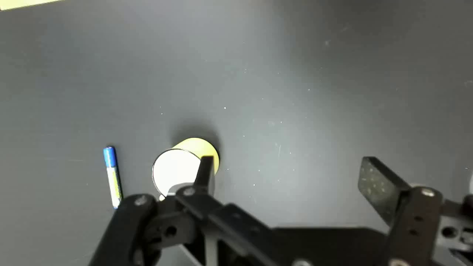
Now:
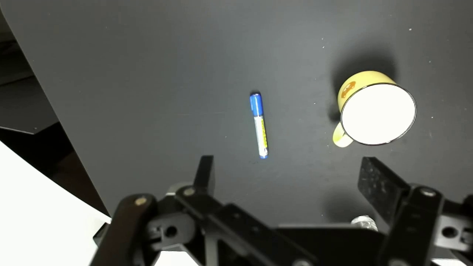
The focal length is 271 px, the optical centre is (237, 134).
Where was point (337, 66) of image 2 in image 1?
[174, 131]
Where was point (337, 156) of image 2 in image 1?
hidden
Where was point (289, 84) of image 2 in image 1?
[137, 142]
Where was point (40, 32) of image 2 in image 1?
out of view
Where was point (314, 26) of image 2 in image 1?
[153, 95]
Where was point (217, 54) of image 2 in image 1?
[78, 108]
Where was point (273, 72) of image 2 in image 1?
[124, 129]
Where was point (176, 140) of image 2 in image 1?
[42, 182]
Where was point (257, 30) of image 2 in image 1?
[109, 93]
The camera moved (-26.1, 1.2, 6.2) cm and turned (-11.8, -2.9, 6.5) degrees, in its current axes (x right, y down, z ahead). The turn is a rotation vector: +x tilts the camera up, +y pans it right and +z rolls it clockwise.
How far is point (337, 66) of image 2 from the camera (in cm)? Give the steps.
Same point in image 1: (174, 131)
Lens distortion: small
With the camera's turn undone = (174, 131) rotated by (11.8, 2.9, -6.5) degrees = (184, 81)
Parallax in x = 184 - 337 = -153 px
Pixels from centre = 184 - 237 = -53 px
Depth = (focal length × move right - pixels from centre × move ahead) / parallax = (271 × (-26.1) - (-53) × 6.2) / (-153) = (-7073.1 - (-328.6)) / (-153) = -6744.5 / (-153) = 44.1 cm
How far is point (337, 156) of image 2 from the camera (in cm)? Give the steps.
Same point in image 1: hidden, so can't triangulate
Depth by eye ≈ 52.1 cm
